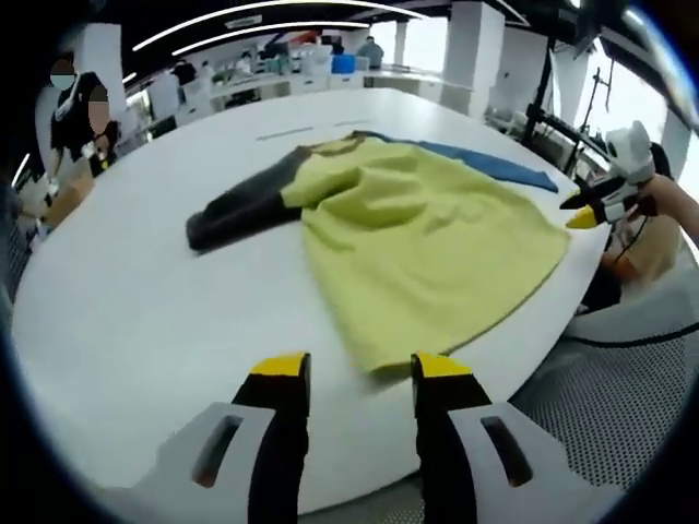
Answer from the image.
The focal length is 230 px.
**Question:** How much distance separates the camera from the garment at [425, 247]? I need it in centimeters. Roughly is fine. Digits only.
**Answer:** 22

**Question:** Find the depth of the spot at pixel [162, 268]. I need it in centimeters. Roughly is fine. Digits only.
**Answer:** 19

**Question:** Which one is less deep in the scene, the spot at pixel [482, 139] or the spot at pixel [348, 333]?
**Answer:** spot at pixel [348, 333]

**Question:** At what distance from the camera does the spot at pixel [517, 356] appear? I need it in centimeters. Roughly is fine. Digits only.
**Answer:** 15

**Question:** In terms of distance to the camera, which is greater: the spot at pixel [350, 337] or the spot at pixel [362, 228]?
**Answer:** spot at pixel [362, 228]

